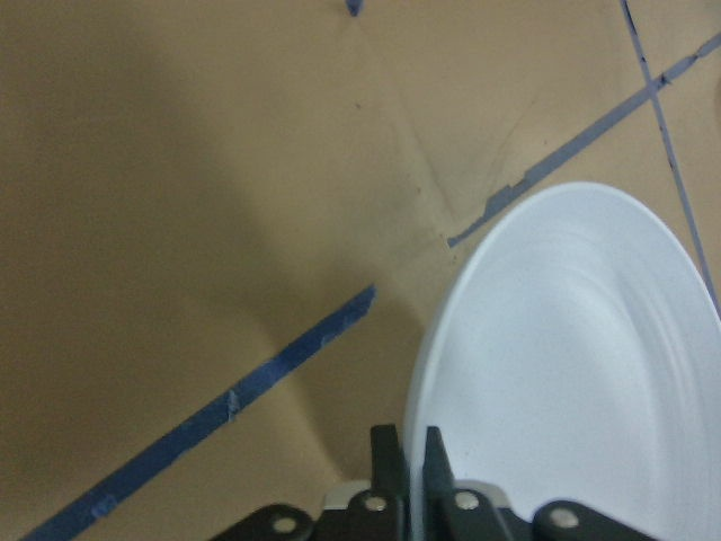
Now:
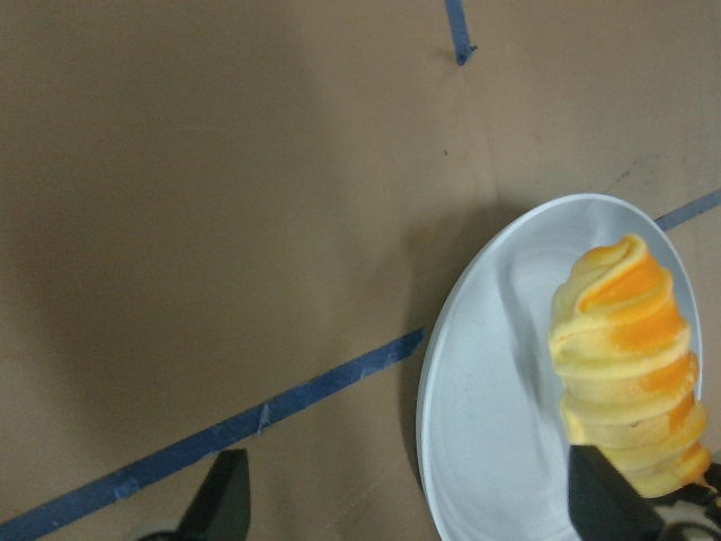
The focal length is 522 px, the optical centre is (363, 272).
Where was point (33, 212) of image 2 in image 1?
out of view
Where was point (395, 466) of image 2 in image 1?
hidden
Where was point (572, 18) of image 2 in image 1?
out of view
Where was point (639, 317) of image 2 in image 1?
moved
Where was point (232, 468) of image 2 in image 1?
on the gripper
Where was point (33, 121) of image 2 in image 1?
out of view
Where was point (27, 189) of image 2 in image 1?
out of view
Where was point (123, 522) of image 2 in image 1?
out of view
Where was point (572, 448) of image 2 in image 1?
on the gripper
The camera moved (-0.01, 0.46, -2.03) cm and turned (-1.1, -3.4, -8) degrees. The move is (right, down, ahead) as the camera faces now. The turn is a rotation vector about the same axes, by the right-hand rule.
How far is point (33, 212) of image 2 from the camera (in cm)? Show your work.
In image 1: out of view, so can't triangulate
Depth by eye ≈ 16.2 cm
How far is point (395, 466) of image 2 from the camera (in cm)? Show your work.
In image 1: hidden, so can't triangulate
Depth by eye ≈ 23.3 cm
